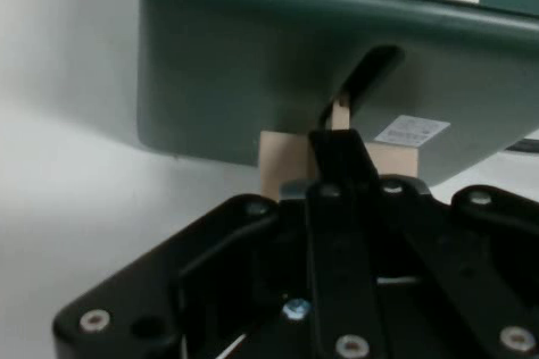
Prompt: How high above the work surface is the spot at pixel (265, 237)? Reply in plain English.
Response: It's 160mm up.

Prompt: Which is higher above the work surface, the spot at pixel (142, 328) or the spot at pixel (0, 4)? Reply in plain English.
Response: The spot at pixel (142, 328) is higher.

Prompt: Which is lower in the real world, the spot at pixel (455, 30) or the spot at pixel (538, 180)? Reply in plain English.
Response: The spot at pixel (538, 180) is lower.

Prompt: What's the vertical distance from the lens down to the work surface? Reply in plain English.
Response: It's 299mm up.

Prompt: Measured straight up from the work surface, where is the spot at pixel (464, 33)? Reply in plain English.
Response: Its height is 156mm.

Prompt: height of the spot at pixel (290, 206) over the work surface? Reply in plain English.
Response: Its height is 147mm.

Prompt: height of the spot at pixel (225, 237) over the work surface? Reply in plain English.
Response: It's 165mm up.

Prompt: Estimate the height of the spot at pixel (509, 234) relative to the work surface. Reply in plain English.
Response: Its height is 167mm.

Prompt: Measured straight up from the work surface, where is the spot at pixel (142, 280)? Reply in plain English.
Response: It's 174mm up.

